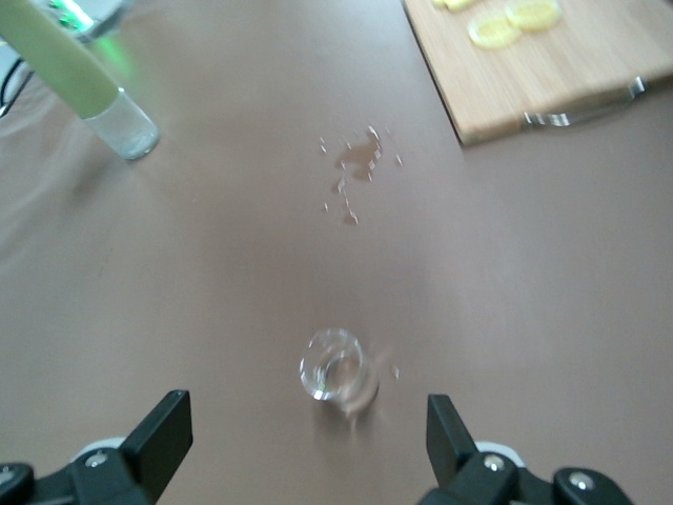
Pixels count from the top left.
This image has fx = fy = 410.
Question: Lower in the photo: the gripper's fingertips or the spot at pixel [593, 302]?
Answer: The gripper's fingertips.

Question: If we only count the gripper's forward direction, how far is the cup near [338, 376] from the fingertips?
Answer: 16.6cm.

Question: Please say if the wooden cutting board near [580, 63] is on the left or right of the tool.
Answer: Right.

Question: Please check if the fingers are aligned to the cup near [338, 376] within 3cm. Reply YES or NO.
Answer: NO.

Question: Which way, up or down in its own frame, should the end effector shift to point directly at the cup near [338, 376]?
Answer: Down.

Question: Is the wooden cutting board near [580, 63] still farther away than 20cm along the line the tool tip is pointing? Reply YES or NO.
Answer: YES.

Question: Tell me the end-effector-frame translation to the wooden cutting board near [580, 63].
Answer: Right: 26.3cm, up: 22.6cm and forward: 27.8cm.

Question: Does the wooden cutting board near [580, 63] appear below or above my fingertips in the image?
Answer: Above.

